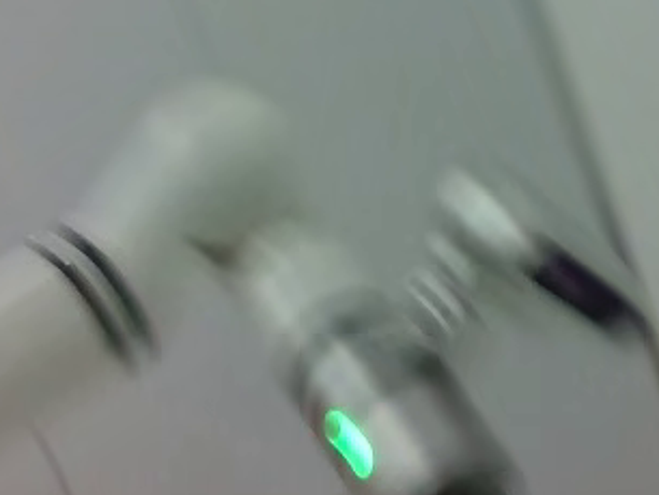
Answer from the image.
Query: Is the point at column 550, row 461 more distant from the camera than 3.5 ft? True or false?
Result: True
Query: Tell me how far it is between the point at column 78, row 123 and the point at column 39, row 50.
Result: My estimate is 0.3 ft.
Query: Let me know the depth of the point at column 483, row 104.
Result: It's roughly 4.6 ft from the lens.
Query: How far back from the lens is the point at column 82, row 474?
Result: Looks like 4.8 ft.
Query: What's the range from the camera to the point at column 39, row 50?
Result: That's 4.5 ft.
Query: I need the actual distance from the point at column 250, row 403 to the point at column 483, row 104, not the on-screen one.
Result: Roughly 1.4 ft.
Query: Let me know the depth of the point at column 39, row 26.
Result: Around 4.5 ft.
